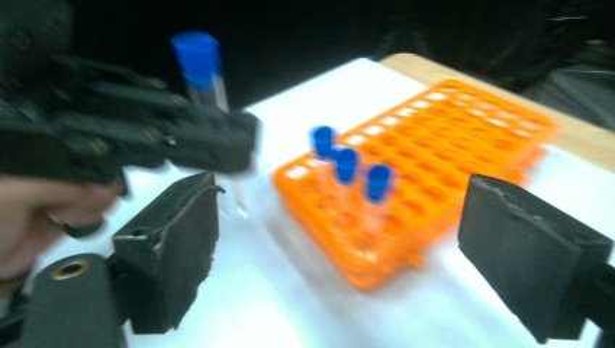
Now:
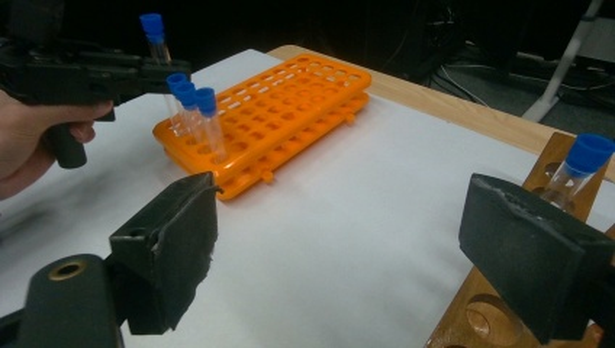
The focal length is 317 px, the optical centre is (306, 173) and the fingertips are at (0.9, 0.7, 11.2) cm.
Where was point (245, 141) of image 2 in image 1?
[397, 214]
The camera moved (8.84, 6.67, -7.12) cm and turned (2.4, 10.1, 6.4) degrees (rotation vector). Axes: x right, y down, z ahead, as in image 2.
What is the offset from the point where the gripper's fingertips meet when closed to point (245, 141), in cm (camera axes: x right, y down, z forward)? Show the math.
In image 1: (397, 214)
Lens distortion: small
With the camera's turn undone = (397, 214) rotated by (-2.4, -10.1, -6.4) degrees = (344, 219)
Parallax in x = 344 - 245 = 99 px
Pixels from centre = 344 - 306 = 38 px
Depth = (focal length * move right - pixels from centre * move ahead) / parallax = (317 * 8.84 - 38 * (-7.12)) / 99 = (2802.28 - (-270.56)) / 99 = 3072.84 / 99 = 31.0 cm
Right of the camera = (x - centre x) * depth / focal length = (245 - 306) * 31.0 / 317 = -6.0 cm
Down from the camera = (y - centre y) * depth / focal length = (141 - 173) * 31.0 / 317 = -3.1 cm
From the fingertips = (right, down, depth) - fingertips = (-6.0, -3.1, 31.0) - (0.9, 0.7, 11.2) = (-6.9, -3.8, 19.8) cm
Would the fingertips close on that exact spot? no
